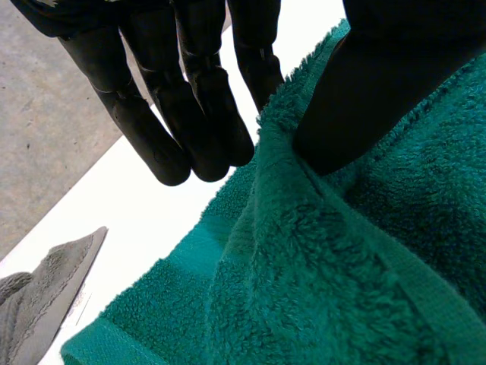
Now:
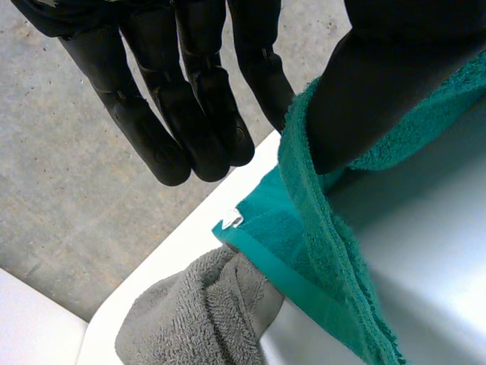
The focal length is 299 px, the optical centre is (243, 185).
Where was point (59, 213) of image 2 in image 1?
out of view
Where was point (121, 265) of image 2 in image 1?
out of view
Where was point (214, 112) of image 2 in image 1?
moved
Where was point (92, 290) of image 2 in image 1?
out of view
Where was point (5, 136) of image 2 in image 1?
out of view
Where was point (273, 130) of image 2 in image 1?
hidden
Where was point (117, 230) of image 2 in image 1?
out of view
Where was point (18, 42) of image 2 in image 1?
out of view
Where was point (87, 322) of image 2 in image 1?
out of view
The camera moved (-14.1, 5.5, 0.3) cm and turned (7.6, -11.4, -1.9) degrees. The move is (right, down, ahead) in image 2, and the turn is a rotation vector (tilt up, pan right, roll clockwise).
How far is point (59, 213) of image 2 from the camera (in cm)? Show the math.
Same point in image 1: out of view, so can't triangulate
Depth by eye ≈ 52.9 cm
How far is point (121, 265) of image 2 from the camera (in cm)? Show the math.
Same point in image 1: out of view, so can't triangulate
Depth by eye ≈ 58.3 cm
